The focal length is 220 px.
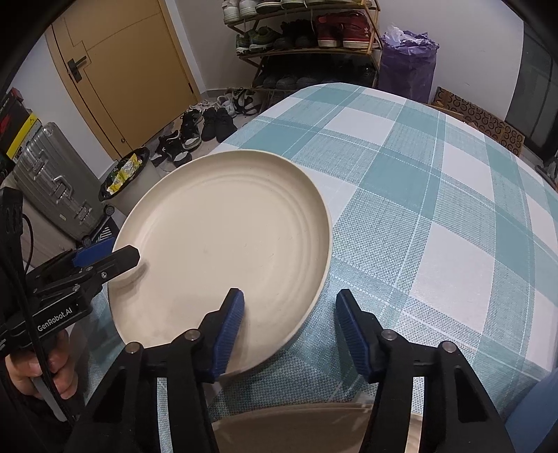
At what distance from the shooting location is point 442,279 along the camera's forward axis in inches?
5.02

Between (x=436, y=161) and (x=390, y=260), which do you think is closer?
(x=390, y=260)

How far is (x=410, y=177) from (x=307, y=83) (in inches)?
33.84

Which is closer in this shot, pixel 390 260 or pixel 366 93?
pixel 390 260

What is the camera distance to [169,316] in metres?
0.14

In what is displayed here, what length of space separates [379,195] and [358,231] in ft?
0.14

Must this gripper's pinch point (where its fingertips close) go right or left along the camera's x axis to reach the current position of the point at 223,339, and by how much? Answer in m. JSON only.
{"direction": "left", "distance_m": 0.029}

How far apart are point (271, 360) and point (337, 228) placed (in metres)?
0.11

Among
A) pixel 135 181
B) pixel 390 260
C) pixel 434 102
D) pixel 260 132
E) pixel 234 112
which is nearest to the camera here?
pixel 390 260

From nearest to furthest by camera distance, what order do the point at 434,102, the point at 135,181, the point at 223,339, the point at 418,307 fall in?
the point at 223,339
the point at 418,307
the point at 135,181
the point at 434,102

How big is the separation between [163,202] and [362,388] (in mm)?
235

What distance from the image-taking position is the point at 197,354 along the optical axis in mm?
68

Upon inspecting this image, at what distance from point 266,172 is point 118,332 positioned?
7.18 inches

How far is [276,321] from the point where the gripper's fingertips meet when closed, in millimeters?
17

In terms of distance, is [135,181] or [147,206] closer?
[147,206]

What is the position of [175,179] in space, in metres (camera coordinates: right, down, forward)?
(-0.118, -0.064, 0.193)

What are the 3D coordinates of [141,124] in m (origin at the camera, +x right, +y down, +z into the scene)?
(-1.150, -0.913, 1.183)

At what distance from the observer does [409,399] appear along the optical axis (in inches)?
1.69

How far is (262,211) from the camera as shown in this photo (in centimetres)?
17.4

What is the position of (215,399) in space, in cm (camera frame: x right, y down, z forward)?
(-5.0, 10.7, 10.9)

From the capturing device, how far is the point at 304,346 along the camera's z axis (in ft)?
0.40

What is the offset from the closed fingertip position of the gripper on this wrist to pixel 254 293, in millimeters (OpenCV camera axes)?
(-25, -1, 12)

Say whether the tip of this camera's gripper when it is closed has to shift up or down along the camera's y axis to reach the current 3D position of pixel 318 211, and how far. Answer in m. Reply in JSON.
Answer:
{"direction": "up", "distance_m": 0.057}

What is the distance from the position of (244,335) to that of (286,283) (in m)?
0.04

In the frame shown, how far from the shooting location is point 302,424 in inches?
3.18

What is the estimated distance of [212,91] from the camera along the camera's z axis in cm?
143.9

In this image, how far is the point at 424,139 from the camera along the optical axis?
208 millimetres
